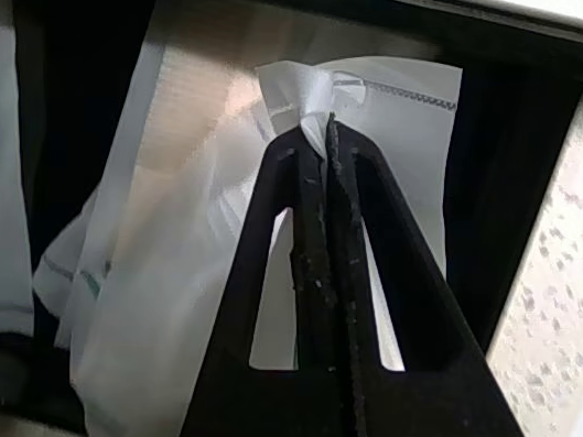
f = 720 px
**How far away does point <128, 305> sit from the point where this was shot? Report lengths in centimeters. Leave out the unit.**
17.4

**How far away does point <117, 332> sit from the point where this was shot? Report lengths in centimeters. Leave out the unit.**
17.6

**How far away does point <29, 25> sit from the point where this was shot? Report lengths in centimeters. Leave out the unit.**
19.1

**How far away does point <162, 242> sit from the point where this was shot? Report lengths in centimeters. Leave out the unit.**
17.1

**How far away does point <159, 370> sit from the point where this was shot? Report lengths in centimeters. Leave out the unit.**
17.3

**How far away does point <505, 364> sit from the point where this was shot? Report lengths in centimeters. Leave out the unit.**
22.7

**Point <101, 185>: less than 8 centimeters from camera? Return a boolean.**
false

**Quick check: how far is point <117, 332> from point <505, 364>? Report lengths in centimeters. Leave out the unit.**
12.1

